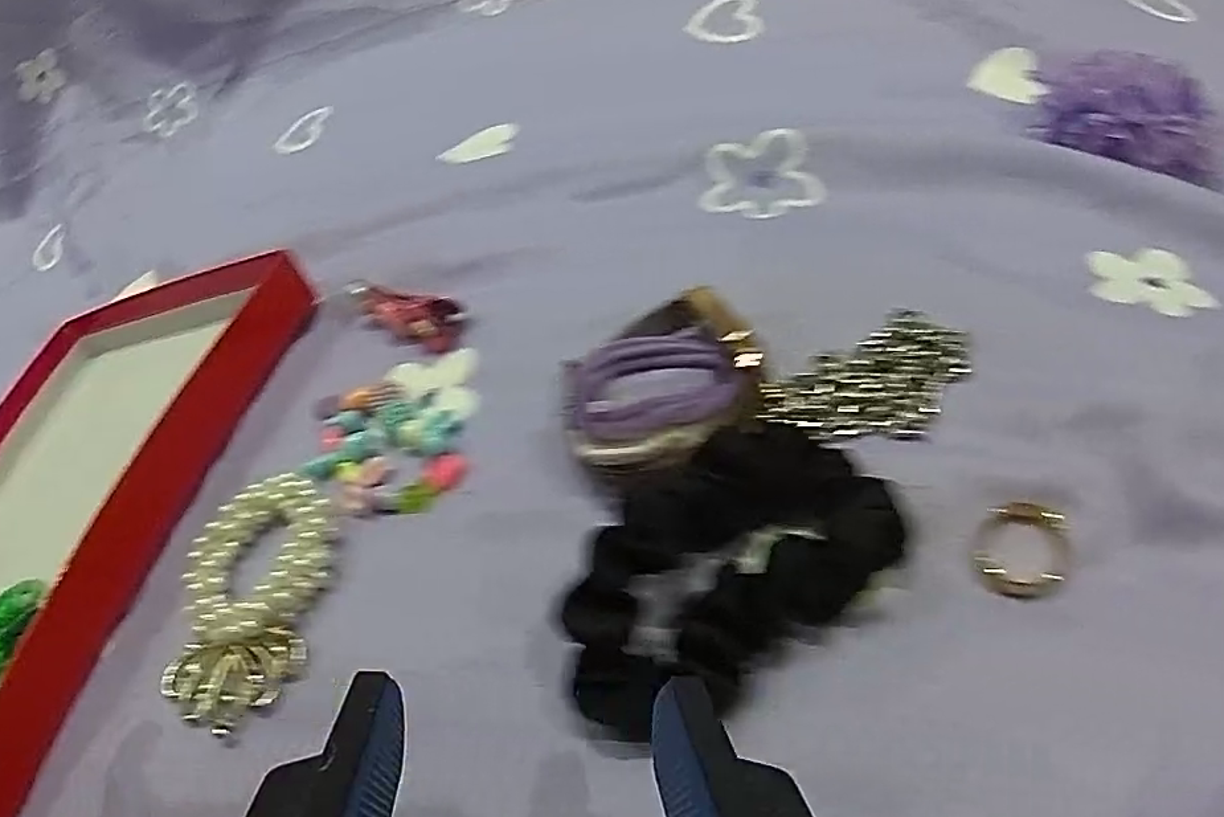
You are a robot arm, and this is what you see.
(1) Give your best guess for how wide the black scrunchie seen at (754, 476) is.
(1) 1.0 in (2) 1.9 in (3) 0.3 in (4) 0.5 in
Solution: 2
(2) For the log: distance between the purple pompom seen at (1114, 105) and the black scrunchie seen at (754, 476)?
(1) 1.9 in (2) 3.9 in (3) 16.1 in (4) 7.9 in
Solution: 4
